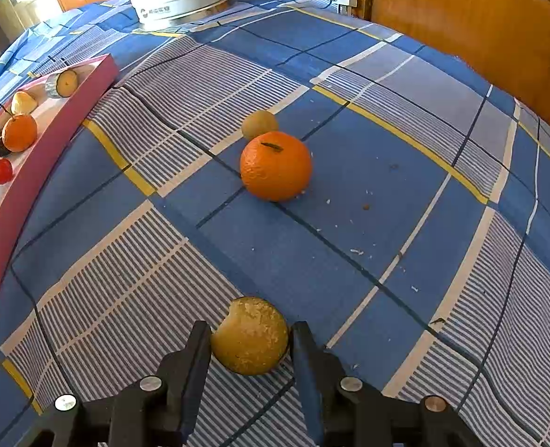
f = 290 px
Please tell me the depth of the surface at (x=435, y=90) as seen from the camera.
approximately 0.231 m
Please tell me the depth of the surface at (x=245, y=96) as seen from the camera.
approximately 0.221 m
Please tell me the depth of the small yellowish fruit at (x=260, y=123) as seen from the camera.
approximately 0.178 m
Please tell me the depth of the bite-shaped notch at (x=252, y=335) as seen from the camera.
approximately 0.106 m
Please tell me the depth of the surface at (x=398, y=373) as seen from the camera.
approximately 0.120 m
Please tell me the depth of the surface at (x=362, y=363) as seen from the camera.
approximately 0.123 m
